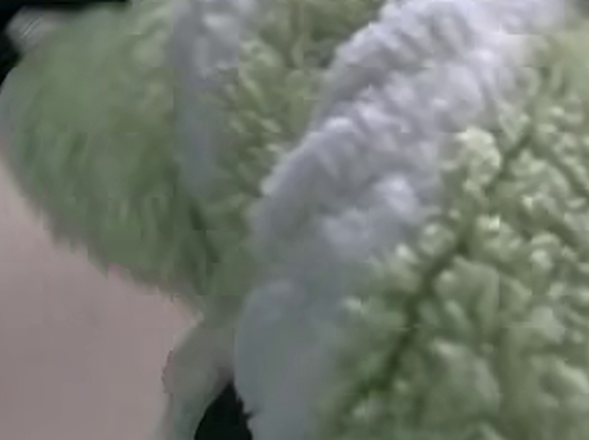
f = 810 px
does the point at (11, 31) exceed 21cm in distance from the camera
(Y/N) N
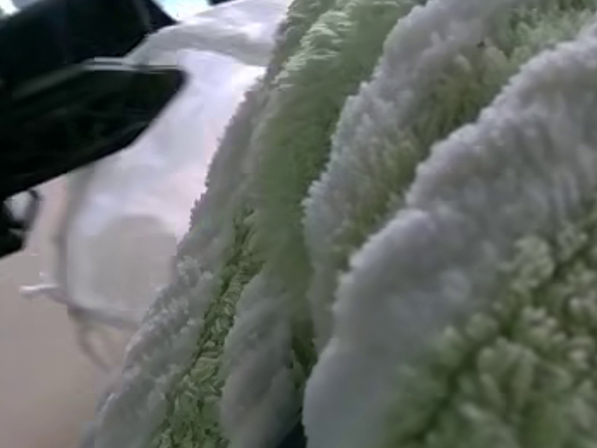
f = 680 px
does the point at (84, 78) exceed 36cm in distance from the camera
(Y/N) N
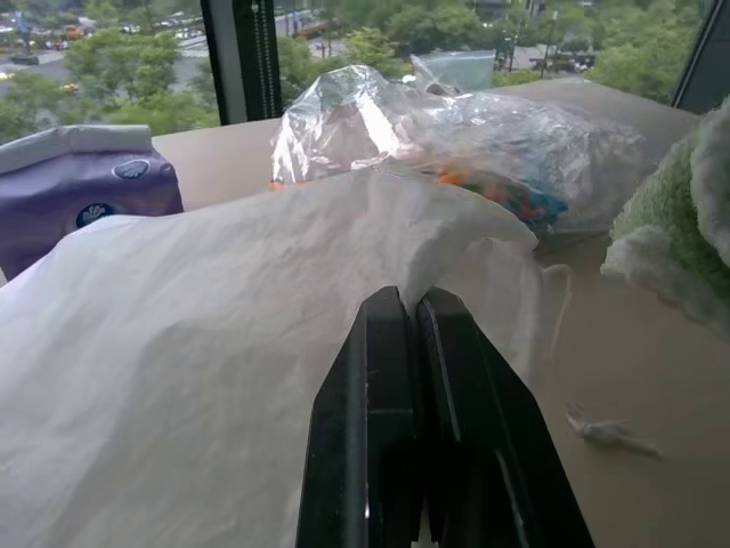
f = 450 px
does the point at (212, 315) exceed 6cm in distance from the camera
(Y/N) Y
